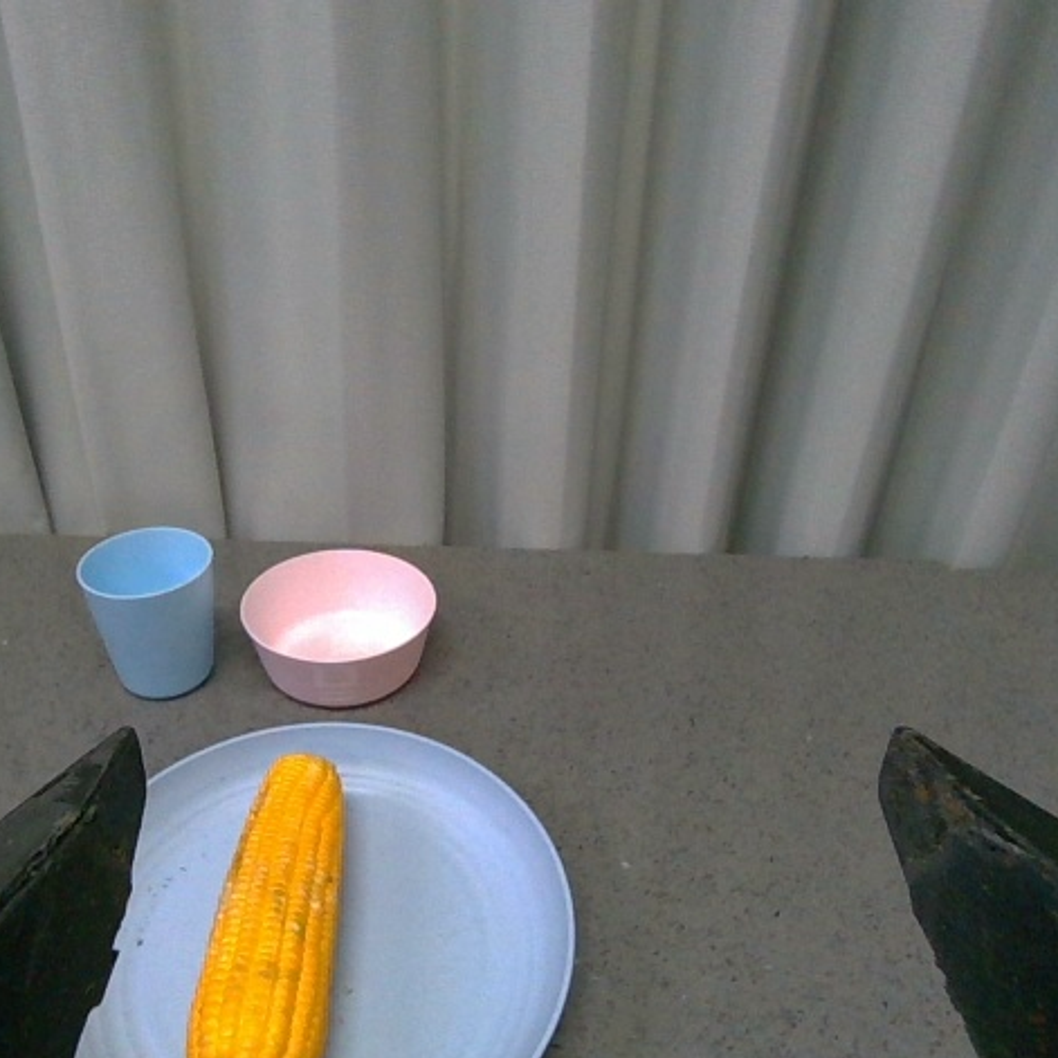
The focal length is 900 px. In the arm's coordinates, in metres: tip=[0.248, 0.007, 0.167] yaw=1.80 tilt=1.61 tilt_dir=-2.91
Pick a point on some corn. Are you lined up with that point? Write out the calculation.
Corn: at (263, 989)
Spot straight below the gripper: below the image
Offset right in the image ≈ -0.072 m
Offset up in the image ≈ 0.131 m
Image right, in the arm's axes = (cos(yaw), sin(yaw)) = (cos(1.80), sin(1.80)) = (-0.227, 0.974)
Image up, in the arm's axes = (-sin(yaw), cos(yaw)) = (-0.974, -0.227)
Move = offset right · image right + offset up · image up = -0.072 · (-0.227, 0.974) + 0.131 · (-0.974, -0.227) = (-0.111, -0.100) m
New position = tip + move = (0.248, 0.007) + (-0.111, -0.100) = (0.137, -0.093) m
Length of the move = √((-0.111)² + (-0.100)²) = 0.149 m
Lined up (within 0.02 m)? 0.149 ≥ 0.02, so no
